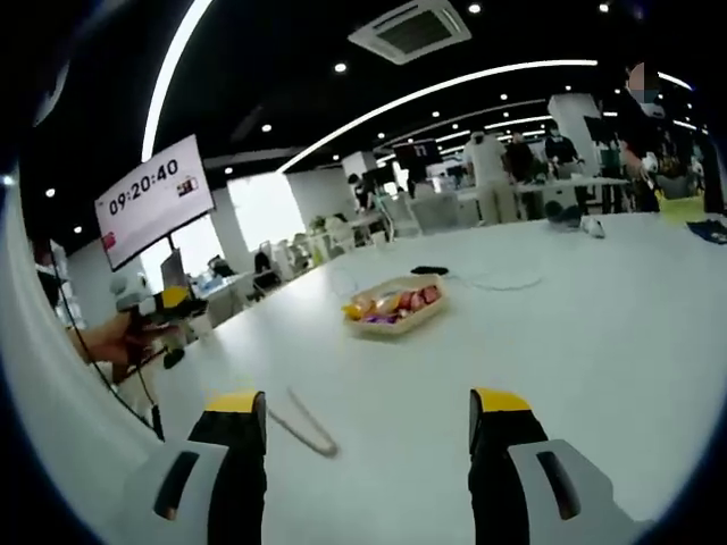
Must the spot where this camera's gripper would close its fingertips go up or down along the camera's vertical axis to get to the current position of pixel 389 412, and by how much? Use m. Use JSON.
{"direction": "down", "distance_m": 0.092}

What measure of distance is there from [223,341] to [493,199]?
2.40 meters

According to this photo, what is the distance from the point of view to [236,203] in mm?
4616

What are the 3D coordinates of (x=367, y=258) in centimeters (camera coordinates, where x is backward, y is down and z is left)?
(-105.0, -9.9, 0.2)

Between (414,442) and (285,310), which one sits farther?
(285,310)

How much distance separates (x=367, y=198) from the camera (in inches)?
180.28

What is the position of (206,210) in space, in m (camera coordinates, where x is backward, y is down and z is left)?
(-0.752, -0.273, 0.627)

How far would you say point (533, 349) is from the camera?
0.796 ft

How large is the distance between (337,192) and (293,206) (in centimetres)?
135.7

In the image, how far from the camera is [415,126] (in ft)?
16.34

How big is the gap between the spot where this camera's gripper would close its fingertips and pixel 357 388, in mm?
192

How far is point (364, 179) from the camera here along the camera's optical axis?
4164 mm

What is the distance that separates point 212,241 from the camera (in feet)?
13.79

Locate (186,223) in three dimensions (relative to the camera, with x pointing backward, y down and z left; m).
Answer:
(-0.733, -0.229, 0.714)

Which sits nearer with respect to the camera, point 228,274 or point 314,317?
point 314,317

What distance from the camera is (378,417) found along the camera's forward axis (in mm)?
239

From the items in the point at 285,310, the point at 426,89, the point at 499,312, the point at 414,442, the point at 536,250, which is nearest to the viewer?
the point at 414,442

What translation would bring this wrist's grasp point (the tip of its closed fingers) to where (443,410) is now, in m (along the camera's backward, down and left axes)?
(-0.091, 0.081, -0.068)

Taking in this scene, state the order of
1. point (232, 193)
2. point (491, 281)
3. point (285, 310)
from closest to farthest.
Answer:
point (491, 281) → point (285, 310) → point (232, 193)

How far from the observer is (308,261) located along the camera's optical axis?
4.76 m

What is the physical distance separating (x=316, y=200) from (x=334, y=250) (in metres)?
2.57

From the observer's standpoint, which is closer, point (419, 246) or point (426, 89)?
point (419, 246)

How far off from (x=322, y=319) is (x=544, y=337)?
459mm

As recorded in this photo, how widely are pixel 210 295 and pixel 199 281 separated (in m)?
0.67

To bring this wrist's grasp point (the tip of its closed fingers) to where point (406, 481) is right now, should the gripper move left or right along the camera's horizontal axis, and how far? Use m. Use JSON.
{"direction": "right", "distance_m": 0.022}

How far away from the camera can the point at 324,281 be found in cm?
89.2

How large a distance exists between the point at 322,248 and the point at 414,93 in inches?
124.44
